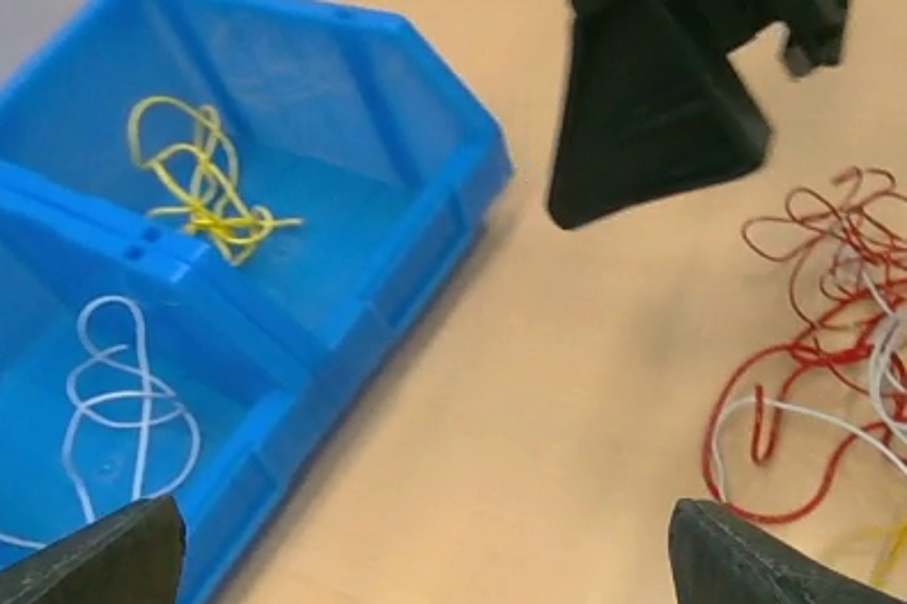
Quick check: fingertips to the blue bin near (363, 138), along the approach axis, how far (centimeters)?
approximately 33.5 centimeters

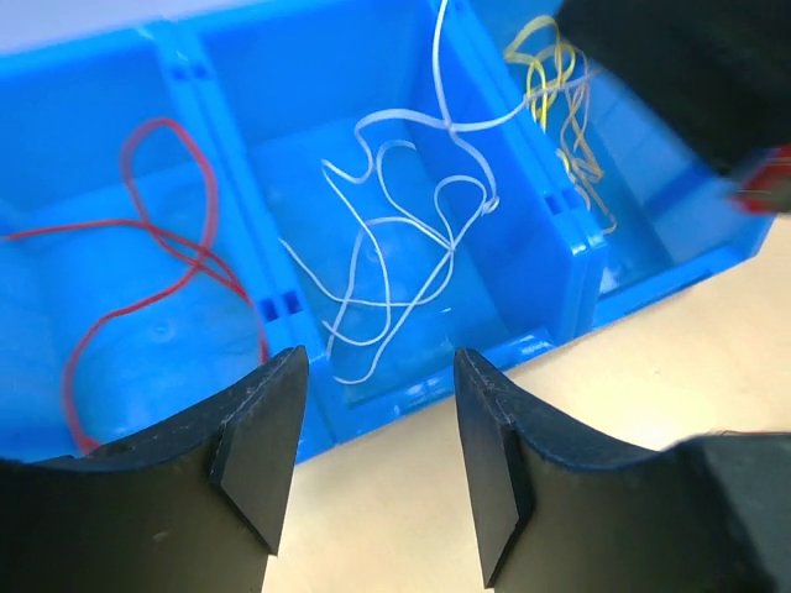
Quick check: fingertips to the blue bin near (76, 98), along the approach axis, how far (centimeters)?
approximately 16.9 centimeters

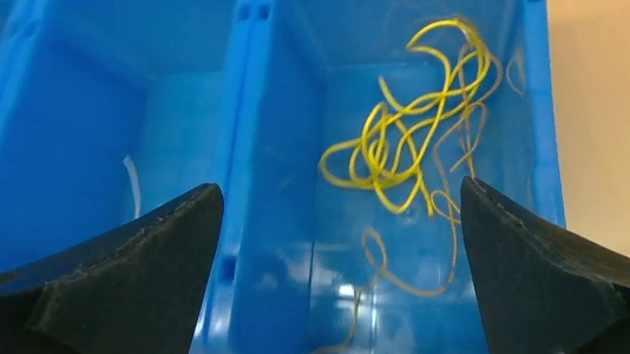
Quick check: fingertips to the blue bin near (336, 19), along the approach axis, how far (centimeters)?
approximately 16.4 centimeters

